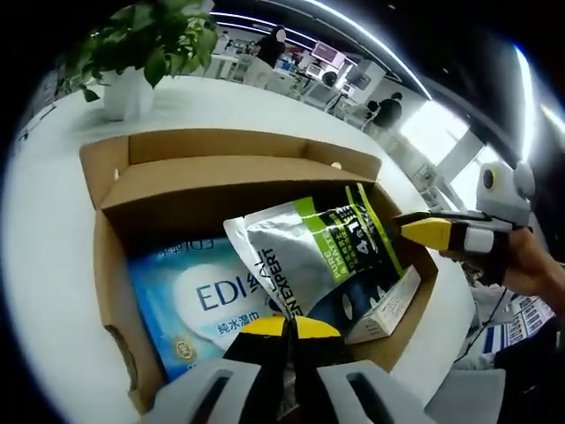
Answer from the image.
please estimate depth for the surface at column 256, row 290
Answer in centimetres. 13.7 cm
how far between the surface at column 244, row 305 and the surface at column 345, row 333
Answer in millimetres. 84 mm
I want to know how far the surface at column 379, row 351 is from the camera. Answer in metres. 0.111 m
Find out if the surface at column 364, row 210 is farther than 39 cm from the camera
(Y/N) N
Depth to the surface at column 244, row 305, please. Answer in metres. 0.126 m
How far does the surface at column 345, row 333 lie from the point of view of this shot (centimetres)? 13.0 cm
